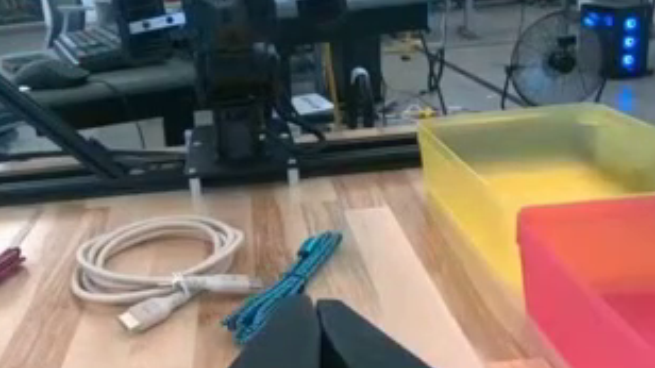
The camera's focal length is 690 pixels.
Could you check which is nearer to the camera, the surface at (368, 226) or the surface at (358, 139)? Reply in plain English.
Looking at the surface at (368, 226) and the surface at (358, 139), what sits nearer the lens is the surface at (368, 226).
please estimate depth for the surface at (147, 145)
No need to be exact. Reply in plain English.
The distance between the lens and the surface at (147, 145) is 103 centimetres.
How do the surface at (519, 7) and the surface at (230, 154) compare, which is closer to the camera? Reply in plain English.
Between the surface at (519, 7) and the surface at (230, 154), the one more in the foreground is the surface at (230, 154).
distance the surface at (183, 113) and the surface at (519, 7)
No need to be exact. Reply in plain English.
The distance separating the surface at (183, 113) and the surface at (519, 7) is roughly 433 centimetres.
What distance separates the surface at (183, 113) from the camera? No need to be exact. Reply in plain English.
The range from the camera to the surface at (183, 113) is 105 centimetres.
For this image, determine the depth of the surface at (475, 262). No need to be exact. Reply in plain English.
The surface at (475, 262) sits 55 centimetres from the camera.
